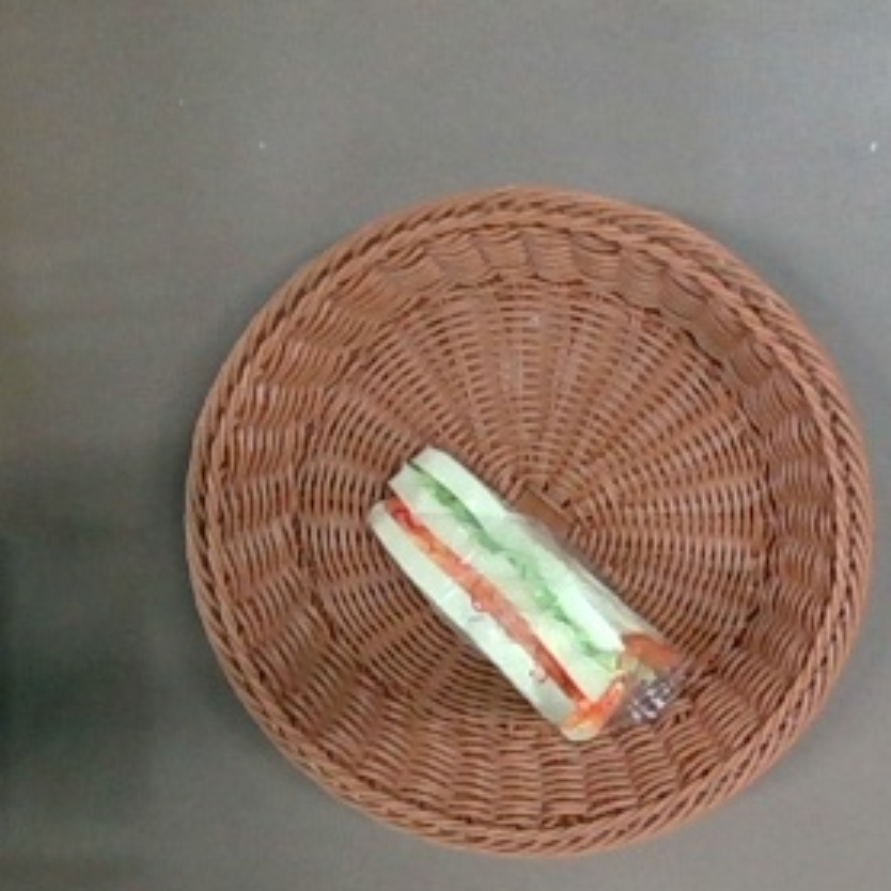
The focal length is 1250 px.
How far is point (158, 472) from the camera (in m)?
0.578
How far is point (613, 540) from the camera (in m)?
0.568
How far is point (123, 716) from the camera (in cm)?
61.1
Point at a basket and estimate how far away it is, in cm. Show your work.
Pixel: (568, 341)
Edges: (187, 522), (870, 522)
Size in the image = 870 - 187 = 683 px
Physical size ~ 29.1 cm
Depth = focal length * physical size / size in the image = 1250 * 29.1 / 683 = 53.3 cm
